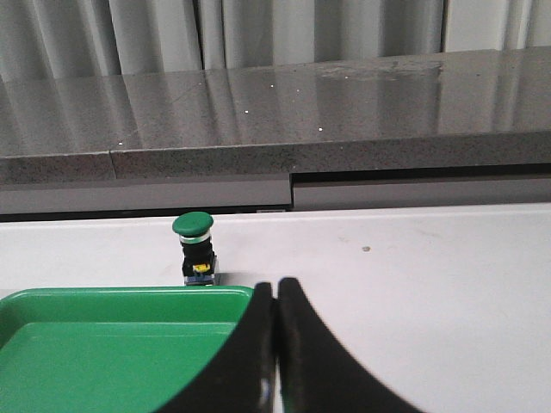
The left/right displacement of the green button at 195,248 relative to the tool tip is eight centimetres left.
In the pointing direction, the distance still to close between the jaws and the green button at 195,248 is twenty-five centimetres.
